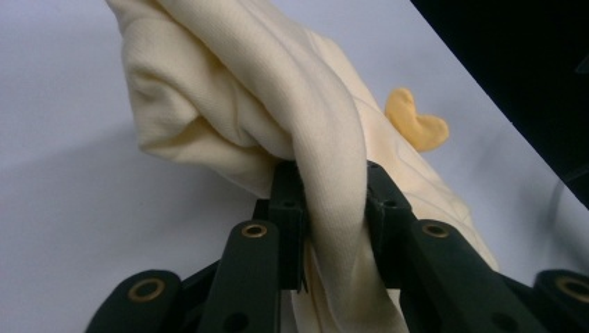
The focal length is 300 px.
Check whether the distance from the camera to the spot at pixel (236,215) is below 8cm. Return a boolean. False
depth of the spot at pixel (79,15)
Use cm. Looks like 16.1cm.
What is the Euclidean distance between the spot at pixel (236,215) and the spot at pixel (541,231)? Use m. Straight line: 0.331m.
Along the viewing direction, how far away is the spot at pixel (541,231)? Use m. Around 0.312m.
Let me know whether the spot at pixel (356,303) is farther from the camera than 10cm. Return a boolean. False
